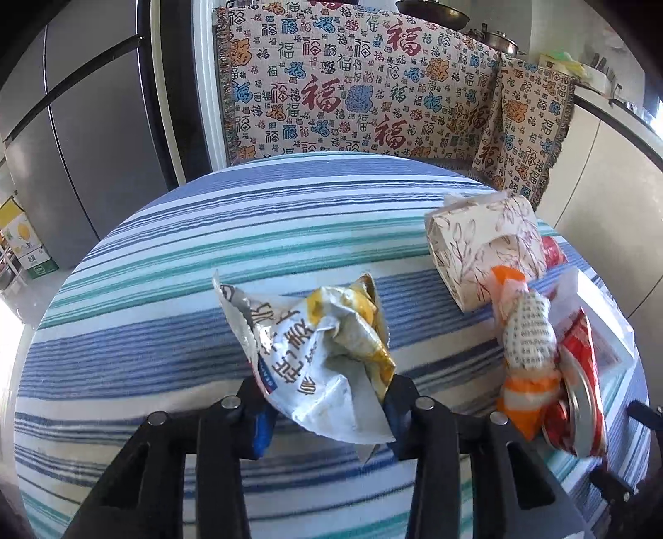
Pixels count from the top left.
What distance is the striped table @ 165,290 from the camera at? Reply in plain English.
The striped table @ 165,290 sits about 15.0 centimeters away.
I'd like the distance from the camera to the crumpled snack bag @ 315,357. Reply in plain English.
I'd estimate 8.7 centimeters.
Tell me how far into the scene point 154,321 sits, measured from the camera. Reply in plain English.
I'd say 13.4 centimeters.
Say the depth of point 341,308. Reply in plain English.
Roughly 8.9 centimeters.
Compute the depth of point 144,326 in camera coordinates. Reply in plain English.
Maybe 13.1 centimeters.
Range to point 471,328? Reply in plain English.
About 14.4 centimeters.
